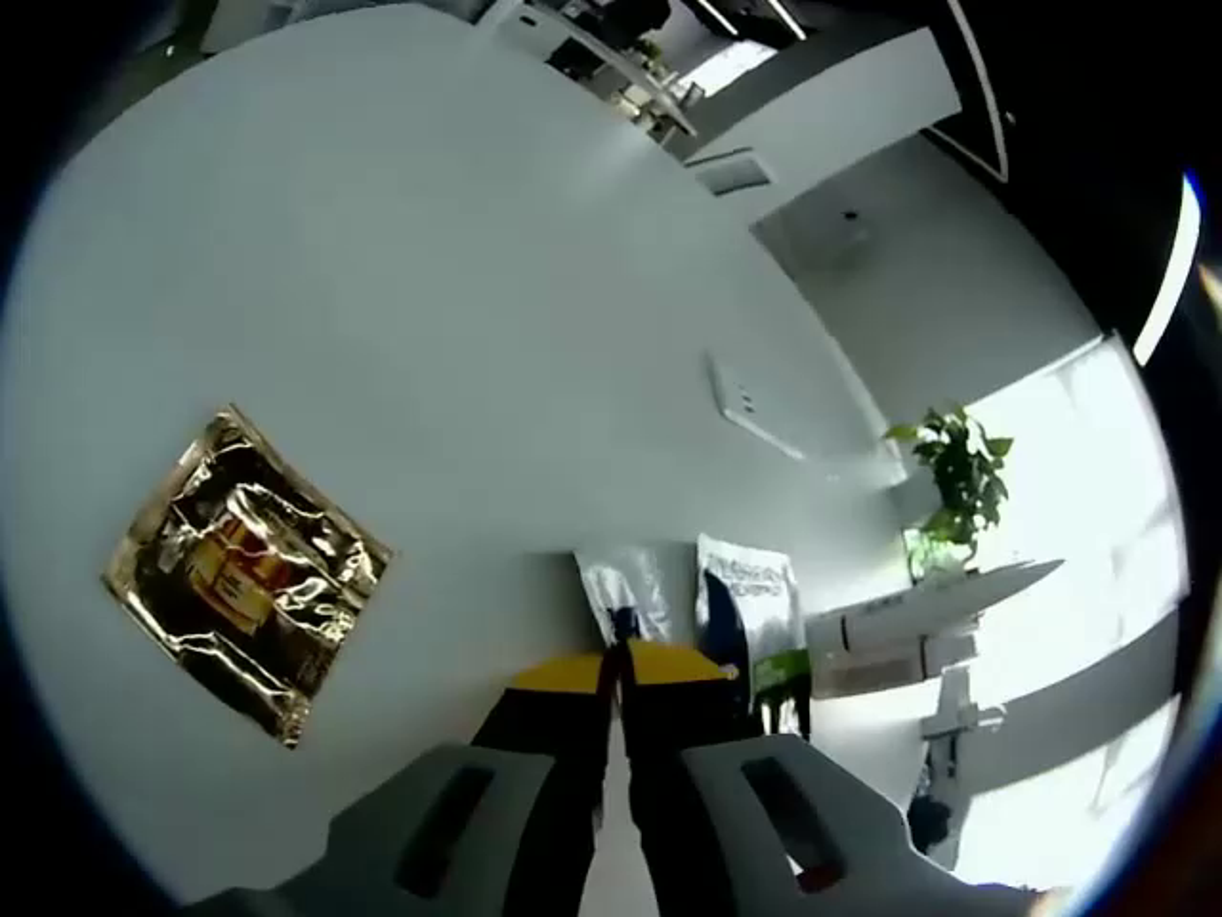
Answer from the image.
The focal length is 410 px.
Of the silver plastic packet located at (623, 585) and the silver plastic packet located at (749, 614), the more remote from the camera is the silver plastic packet located at (749, 614).
